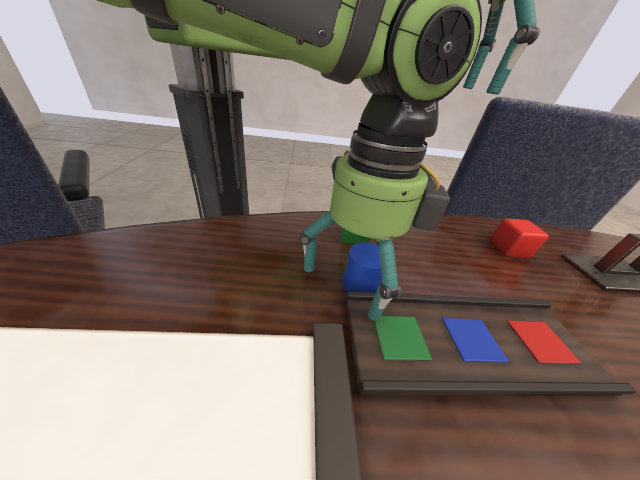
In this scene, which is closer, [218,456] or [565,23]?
[218,456]

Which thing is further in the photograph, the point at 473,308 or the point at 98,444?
the point at 473,308

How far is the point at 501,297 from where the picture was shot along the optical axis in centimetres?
32.1

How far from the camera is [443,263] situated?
36.5 centimetres

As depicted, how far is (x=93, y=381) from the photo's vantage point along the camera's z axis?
181mm

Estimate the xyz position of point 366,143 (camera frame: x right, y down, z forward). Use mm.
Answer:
(36, -75, 184)

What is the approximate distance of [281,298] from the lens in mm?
278

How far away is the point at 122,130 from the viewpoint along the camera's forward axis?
2964mm

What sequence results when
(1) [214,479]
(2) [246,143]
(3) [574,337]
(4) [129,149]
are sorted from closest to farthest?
(1) [214,479], (3) [574,337], (4) [129,149], (2) [246,143]

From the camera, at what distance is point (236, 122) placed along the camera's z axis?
65.9cm

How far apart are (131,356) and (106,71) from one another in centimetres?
485.5

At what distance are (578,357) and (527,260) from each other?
0.624 feet

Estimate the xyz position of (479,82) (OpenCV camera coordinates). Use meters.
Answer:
(2.388, -2.359, 3.549)

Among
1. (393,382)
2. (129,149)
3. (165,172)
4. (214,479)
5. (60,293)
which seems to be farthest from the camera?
(129,149)

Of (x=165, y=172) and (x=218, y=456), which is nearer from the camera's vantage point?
(x=218, y=456)

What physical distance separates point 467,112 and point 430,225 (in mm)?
4685

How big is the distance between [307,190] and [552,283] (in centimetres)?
197.8

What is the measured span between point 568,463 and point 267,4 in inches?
14.53

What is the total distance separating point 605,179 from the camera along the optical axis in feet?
1.97

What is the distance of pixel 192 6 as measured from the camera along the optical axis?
4.54 inches

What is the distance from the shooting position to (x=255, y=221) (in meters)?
0.40

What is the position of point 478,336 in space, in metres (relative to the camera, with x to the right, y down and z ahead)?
(0.168, 0.102, 0.251)

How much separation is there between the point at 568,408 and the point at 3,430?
437 millimetres
